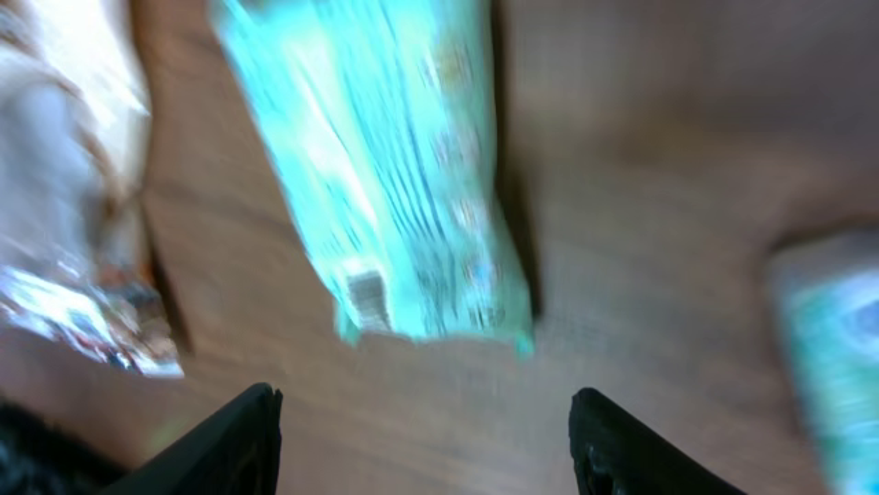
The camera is 135 millimetres above the tabletop.
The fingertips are 71 millimetres off the tabletop.
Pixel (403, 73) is 31 millimetres above the tabletop.
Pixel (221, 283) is 0 millimetres above the tabletop.
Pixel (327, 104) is 30 millimetres above the tabletop.
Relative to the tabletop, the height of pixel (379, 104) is 32 millimetres.
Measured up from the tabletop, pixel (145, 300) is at 16 millimetres.
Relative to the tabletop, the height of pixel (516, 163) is 0 millimetres.
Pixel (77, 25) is 15 millimetres above the tabletop.
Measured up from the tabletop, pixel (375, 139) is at 30 millimetres.
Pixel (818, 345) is 19 millimetres above the tabletop.
